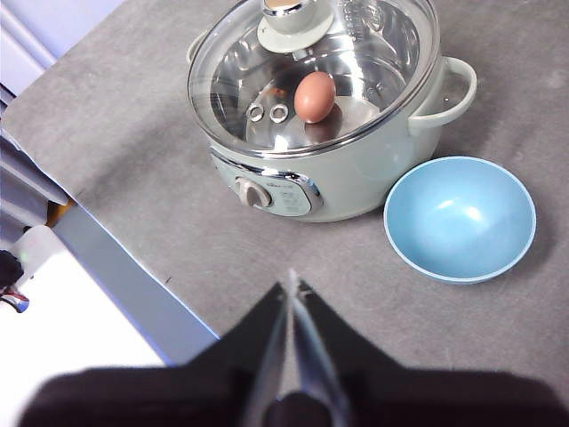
(1) To point the jaws dead-on at the reddish-brown egg, how much should they move horizontally and vertically in the gripper's frame? Roughly is fine. Tell me briefly.
Solution: The move is 3 cm right and 3 cm up.
(2) Is the blue plate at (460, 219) to your left, gripper-wise? (Y/N)
Solution: N
(3) Quick check: fingertips to the blue plate, along the approach axis, how far? Roughly is fine. Tell me briefly.
Solution: 24 cm.
